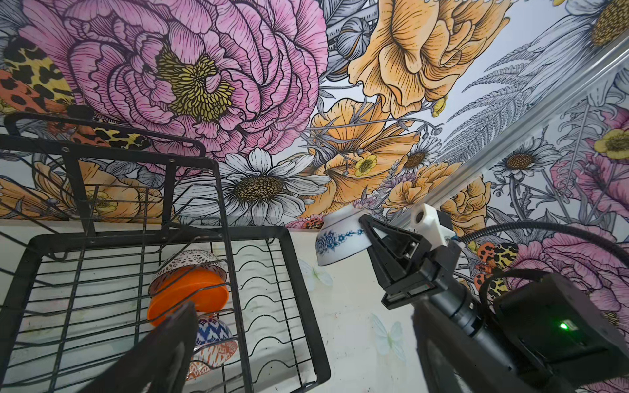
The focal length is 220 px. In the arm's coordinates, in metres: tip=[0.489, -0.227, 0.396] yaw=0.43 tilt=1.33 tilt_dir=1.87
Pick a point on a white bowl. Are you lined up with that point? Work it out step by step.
White bowl: pixel (336, 242)
Going straight down, the gripper lands: below the picture
Error right in the picture ≈ 0.102 m
Error up in the picture ≈ 0.135 m
Picture right, in the arm's axes = (cos(yaw), sin(yaw)) = (cos(0.43), sin(0.43)) = (0.909, 0.417)
Picture up, in the arm's axes = (-sin(yaw), cos(yaw)) = (-0.417, 0.909)
Move = error right · picture right + error up · picture up = 0.102 · (0.909, 0.417) + 0.135 · (-0.417, 0.909) = (0.036, 0.165) m
Goal = tip + move = (0.489, -0.227) + (0.036, 0.165) = (0.525, -0.062) m
Distance to move = √(0.036² + 0.165²) = 0.169 m
Lined up (within 0.02 m)? 0.169 ≥ 0.02, so no
